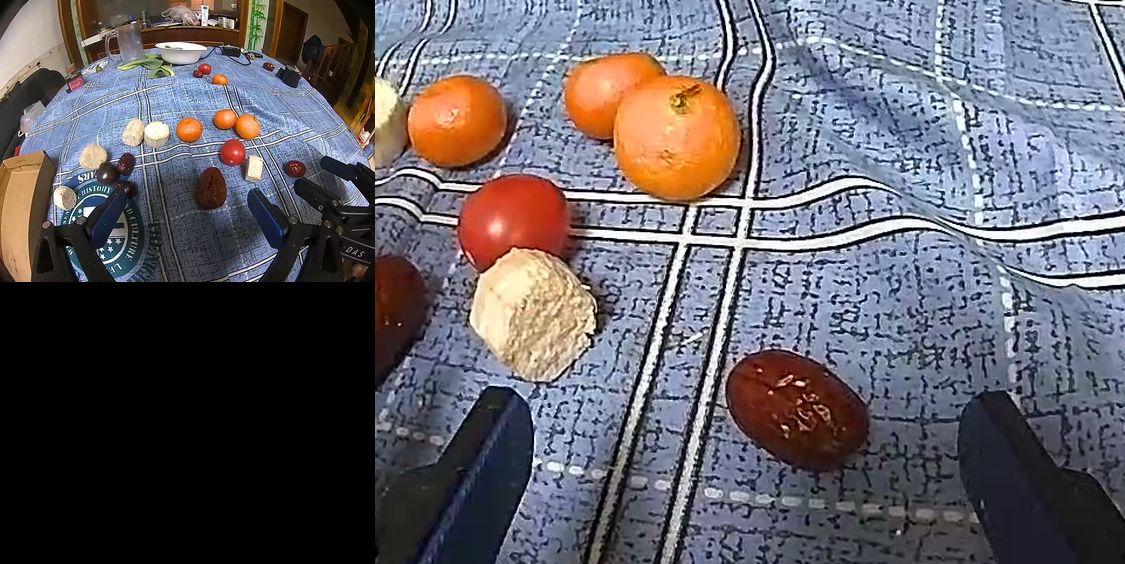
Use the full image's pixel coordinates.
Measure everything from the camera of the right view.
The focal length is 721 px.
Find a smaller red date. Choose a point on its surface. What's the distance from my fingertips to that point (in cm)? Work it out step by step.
Where the fingertips would meet: pixel (747, 405), depth ~ 12.9 cm
Smaller red date: pixel (794, 408), depth ~ 14.2 cm
Ahead = object depth - fingertip depth = 14.2 - 12.9 = 1.3 cm
Right of the fingertips ~ 1.0 cm
Down from the fingertips ~ 0.4 cm
Total distance = sqrt(ahead**2 + right**2 + down**2) = sqrt(1.3**2 + 1.0**2 + 0.4**2) = 1.7 cm
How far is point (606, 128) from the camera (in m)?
0.22
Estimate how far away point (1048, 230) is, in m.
0.18
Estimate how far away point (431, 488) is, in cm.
8.2
